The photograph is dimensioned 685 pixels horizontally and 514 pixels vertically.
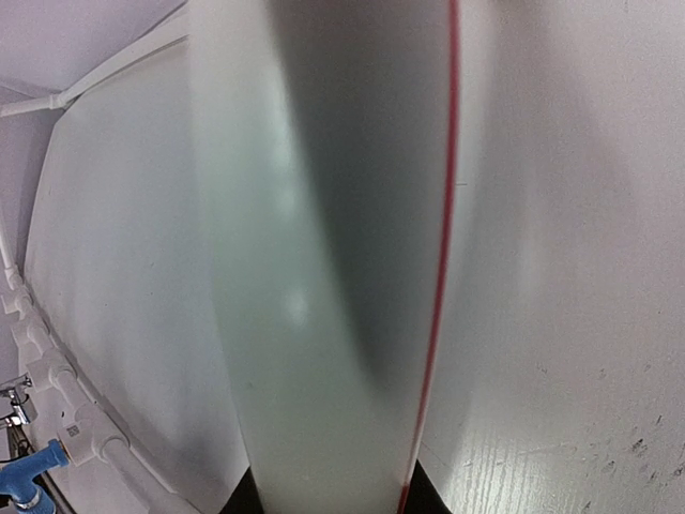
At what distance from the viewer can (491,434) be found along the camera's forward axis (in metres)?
0.134

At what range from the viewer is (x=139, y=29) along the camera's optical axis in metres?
0.460

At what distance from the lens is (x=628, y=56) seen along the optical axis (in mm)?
117

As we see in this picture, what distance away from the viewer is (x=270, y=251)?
196 mm

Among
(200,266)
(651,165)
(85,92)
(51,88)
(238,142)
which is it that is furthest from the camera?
(51,88)

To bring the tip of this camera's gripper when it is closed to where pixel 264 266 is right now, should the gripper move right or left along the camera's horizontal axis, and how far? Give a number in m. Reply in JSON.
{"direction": "left", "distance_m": 0.040}

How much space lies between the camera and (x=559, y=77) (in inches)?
5.38

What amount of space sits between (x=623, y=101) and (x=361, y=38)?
0.460 feet

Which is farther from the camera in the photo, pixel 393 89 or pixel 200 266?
pixel 200 266

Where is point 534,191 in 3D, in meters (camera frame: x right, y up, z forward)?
(0.085, 0.028, 0.139)

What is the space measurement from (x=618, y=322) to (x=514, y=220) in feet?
0.203

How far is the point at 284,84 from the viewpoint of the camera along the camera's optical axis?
0.198m

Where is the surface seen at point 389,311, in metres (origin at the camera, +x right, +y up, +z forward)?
(0.025, -0.024, 0.165)

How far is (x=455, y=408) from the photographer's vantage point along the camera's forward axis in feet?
0.473

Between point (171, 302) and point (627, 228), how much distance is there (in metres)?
0.284

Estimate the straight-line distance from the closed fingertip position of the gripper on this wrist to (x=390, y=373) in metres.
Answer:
0.071

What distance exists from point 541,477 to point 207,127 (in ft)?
0.985

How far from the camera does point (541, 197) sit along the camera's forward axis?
0.452ft

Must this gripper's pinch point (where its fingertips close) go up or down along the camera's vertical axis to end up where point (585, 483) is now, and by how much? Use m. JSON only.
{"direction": "down", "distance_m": 0.041}

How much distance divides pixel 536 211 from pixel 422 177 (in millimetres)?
55

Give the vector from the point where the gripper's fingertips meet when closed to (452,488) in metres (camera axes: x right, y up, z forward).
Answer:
(0.050, -0.052, 0.043)

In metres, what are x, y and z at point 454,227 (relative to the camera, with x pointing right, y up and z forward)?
(0.053, 0.013, 0.157)

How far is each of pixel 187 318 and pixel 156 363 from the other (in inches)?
2.25

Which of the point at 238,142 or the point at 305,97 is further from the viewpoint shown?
the point at 238,142

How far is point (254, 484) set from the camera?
67 mm

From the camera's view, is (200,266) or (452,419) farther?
(200,266)

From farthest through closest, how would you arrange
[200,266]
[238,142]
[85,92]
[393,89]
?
1. [85,92]
2. [200,266]
3. [238,142]
4. [393,89]
